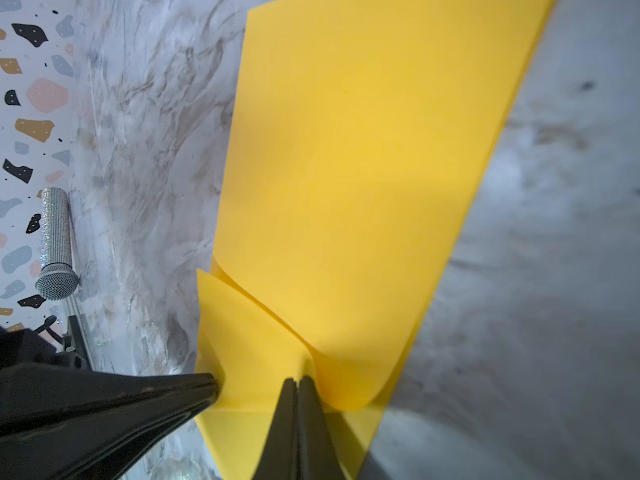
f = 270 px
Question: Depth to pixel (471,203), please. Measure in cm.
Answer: approx. 6.4 centimetres

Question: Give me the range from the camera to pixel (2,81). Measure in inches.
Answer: approx. 16.8 inches

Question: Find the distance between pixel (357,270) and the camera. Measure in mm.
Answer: approx. 83 millimetres

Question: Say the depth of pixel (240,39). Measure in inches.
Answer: approx. 4.8 inches

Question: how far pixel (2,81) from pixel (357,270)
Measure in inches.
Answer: approx. 28.3 inches

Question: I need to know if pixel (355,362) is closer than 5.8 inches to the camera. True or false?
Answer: true

